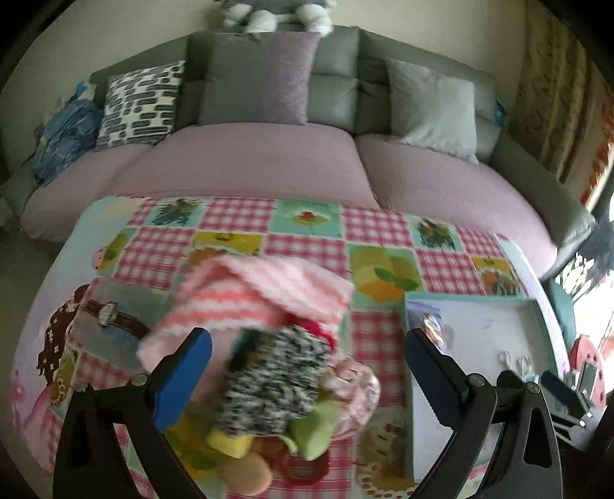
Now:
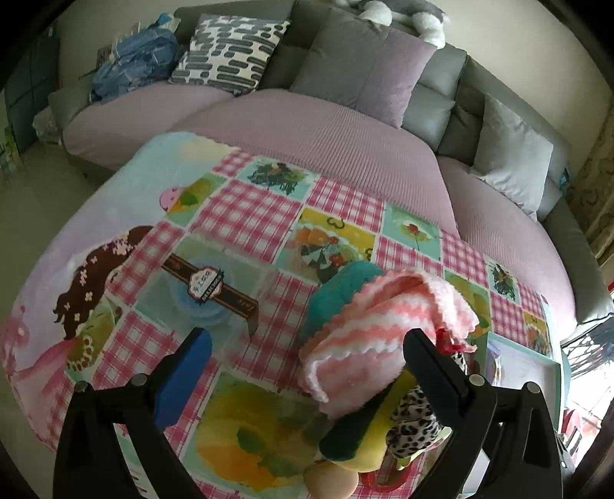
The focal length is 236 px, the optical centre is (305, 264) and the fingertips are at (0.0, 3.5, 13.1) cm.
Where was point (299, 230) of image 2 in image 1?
[191, 253]
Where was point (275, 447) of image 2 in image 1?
[190, 442]
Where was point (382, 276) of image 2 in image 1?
[197, 272]
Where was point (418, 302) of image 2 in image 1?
[228, 286]
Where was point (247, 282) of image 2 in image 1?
[153, 309]
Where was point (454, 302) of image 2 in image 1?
[301, 276]
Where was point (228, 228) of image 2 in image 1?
[138, 270]
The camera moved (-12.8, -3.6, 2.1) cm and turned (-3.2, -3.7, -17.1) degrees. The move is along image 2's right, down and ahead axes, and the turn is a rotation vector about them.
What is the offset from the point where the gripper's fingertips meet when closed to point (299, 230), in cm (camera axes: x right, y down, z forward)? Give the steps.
Match in image 1: (191, 253)
Lens distortion: too large to triangulate
Depth ≈ 31.4 cm
Right of the camera = (x − centre x) × depth / focal length = (299 − 305) × 31.4 / 236 = -0.8 cm
Down from the camera = (y − centre y) × depth / focal length = (230 − 264) × 31.4 / 236 = -4.5 cm
Offset = (right, down, depth) − fingertips = (-0.8, -4.5, 31.4) − (0.0, 3.5, 13.1) = (-0.8, -8.0, 18.3) cm
Is that point where the fingertips would close? no
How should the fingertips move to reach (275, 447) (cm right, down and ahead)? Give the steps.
Match in image 1: (190, 442)
Lens distortion: too large to triangulate
Depth ≈ 16.8 cm
Right of the camera ≈ -2.8 cm
Down from the camera ≈ 16.9 cm
Offset = (right, down, depth) − fingertips = (-2.8, 16.9, 16.8) − (0.0, 3.5, 13.1) = (-2.8, 13.4, 3.7) cm
Is that point where the fingertips would close? no
